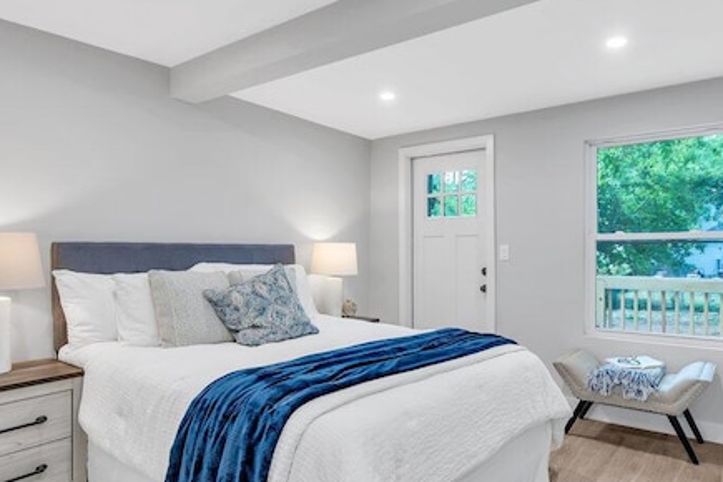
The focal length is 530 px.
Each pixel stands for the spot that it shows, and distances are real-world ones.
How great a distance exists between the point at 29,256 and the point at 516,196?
318 cm

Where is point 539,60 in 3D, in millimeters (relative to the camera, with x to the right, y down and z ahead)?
(1045, -1051, 3065)

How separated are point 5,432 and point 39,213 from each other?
3.78ft

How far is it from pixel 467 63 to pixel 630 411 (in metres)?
2.60

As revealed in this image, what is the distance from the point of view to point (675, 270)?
11.5 ft

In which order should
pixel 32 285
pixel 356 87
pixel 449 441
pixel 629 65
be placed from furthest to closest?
pixel 356 87
pixel 629 65
pixel 32 285
pixel 449 441

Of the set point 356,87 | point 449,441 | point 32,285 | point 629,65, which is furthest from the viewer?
point 356,87

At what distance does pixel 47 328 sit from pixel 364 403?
2124 millimetres

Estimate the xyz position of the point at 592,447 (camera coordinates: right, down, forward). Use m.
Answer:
(1.46, 1.31, 3.18)

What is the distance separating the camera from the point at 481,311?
4436 millimetres

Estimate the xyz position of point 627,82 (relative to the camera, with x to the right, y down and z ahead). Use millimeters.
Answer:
(1740, -1035, 3365)

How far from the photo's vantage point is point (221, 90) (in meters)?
3.30

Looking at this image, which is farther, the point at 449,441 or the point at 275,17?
the point at 275,17

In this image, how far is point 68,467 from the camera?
2621 mm

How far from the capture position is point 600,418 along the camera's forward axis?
3663 mm

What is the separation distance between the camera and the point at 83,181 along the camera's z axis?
319 cm

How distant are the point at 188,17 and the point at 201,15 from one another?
7cm

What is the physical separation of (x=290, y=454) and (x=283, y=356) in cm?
90

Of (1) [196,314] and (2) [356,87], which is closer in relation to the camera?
(1) [196,314]

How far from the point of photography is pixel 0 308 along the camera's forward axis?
259 cm

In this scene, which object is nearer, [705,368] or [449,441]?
[449,441]

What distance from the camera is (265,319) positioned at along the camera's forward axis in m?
2.90

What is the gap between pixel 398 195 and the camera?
4.93m
